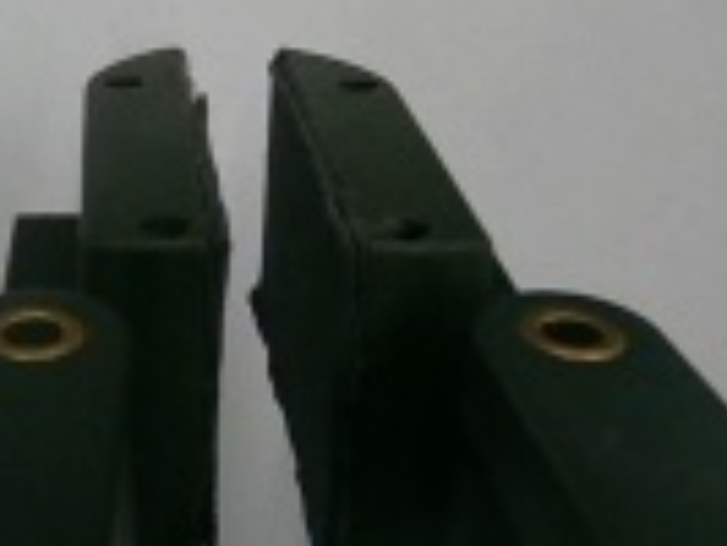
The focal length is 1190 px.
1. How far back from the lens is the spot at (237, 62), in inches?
5.5 inches
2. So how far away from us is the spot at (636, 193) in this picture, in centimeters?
15.8 centimeters
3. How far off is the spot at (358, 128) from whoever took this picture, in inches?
3.7 inches
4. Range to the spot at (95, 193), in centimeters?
8.4 centimeters
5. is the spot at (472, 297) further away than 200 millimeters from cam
nope
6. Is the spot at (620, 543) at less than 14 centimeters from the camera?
yep
